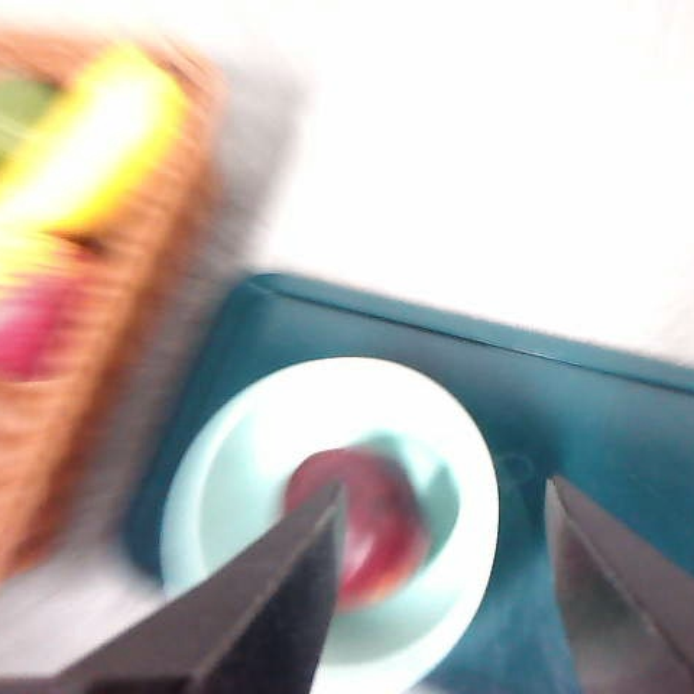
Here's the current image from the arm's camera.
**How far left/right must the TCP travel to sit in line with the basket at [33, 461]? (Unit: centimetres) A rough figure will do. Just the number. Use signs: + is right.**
-17

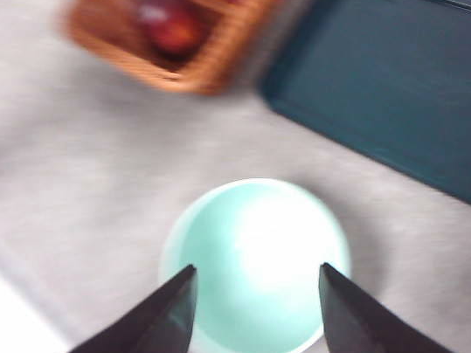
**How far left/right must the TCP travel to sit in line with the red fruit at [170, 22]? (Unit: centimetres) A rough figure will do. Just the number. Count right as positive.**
-8

